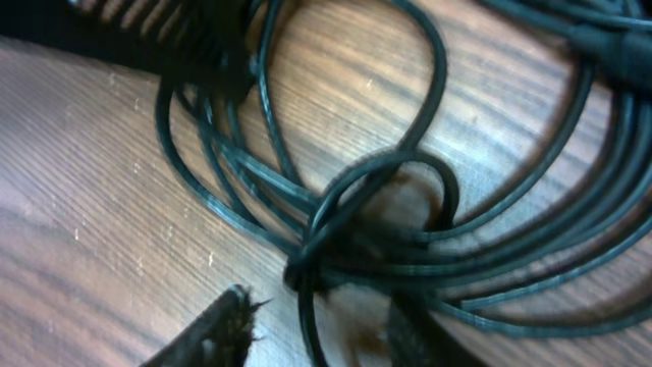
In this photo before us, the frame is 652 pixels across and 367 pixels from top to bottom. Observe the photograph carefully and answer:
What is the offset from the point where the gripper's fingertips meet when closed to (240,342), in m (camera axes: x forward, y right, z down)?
(-0.008, -0.022, 0.008)

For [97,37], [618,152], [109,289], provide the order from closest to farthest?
1. [97,37]
2. [618,152]
3. [109,289]

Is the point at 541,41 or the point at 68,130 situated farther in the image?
the point at 68,130

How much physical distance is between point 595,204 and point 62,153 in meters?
0.218

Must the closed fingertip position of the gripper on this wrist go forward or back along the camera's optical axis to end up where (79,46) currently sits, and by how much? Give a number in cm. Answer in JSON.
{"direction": "back", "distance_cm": 1.9}

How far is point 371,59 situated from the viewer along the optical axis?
4.99 inches

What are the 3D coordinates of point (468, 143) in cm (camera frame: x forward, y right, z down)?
(11.4, 5.0, -1.3)

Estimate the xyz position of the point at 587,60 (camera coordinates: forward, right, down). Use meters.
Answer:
(0.108, 0.087, -0.040)

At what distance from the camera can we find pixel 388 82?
12.4 cm

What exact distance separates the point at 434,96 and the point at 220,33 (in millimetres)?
76

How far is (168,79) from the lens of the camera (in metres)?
0.098

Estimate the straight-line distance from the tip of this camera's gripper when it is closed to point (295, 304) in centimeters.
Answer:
3.0

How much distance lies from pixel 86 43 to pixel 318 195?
0.081m

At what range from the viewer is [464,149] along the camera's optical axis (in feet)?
0.376

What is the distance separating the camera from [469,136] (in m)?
0.115

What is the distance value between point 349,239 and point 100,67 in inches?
5.70

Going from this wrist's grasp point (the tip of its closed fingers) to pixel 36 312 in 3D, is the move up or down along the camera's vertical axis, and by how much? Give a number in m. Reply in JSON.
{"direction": "down", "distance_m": 0.024}

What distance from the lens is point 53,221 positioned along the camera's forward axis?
0.501 ft

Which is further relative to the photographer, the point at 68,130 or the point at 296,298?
the point at 68,130

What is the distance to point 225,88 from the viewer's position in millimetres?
122

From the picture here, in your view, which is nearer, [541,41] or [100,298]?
[541,41]

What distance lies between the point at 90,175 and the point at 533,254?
0.182 meters

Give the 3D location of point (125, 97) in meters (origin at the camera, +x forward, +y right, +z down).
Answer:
(0.152, -0.092, -0.039)

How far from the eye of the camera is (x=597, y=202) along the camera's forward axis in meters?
0.103

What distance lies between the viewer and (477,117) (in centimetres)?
11.5

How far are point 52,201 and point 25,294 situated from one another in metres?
0.044

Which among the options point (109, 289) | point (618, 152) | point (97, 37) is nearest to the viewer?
point (97, 37)
